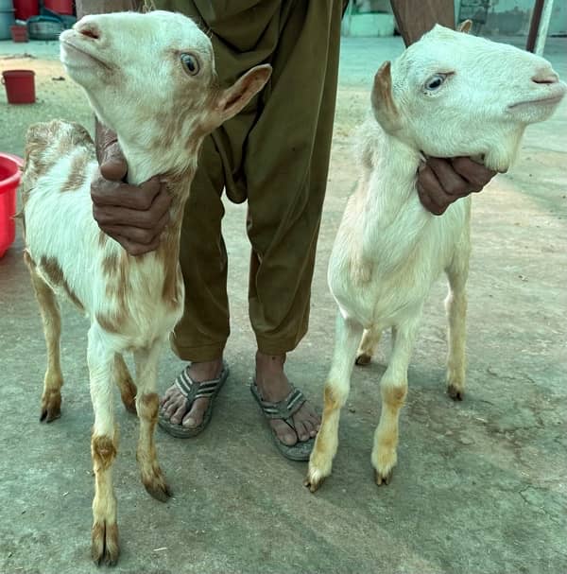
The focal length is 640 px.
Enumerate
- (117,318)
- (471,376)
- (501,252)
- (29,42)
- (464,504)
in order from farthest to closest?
(29,42) > (501,252) > (471,376) > (464,504) > (117,318)

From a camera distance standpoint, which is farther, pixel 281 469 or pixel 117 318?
pixel 281 469

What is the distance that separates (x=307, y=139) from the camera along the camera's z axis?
6.66 feet

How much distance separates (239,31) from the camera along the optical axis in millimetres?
1887

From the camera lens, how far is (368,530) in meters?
1.92

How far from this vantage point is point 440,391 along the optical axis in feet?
8.43

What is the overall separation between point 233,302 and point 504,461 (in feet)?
4.75

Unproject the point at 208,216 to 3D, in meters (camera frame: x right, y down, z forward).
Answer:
(-0.25, -0.24, 2.16)

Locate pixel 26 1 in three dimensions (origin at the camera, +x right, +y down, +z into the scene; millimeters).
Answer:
(-5067, -5636, 12648)

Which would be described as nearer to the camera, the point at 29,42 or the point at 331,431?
the point at 331,431

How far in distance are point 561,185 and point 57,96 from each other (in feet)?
17.4

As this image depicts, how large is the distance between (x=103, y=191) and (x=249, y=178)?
0.70m

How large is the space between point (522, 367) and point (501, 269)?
97 centimetres

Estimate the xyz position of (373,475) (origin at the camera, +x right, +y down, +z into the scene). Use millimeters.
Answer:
(299, 624, 2125)

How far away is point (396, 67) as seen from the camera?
5.30 feet

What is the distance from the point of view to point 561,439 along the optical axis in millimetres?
2322

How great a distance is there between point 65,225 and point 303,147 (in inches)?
30.3

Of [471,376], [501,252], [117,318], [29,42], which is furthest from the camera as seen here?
[29,42]

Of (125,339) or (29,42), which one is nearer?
(125,339)

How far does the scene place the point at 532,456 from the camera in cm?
224

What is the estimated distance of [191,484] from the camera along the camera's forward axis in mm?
2039

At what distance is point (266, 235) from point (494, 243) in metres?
2.14

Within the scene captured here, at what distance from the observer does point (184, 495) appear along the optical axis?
6.53 ft
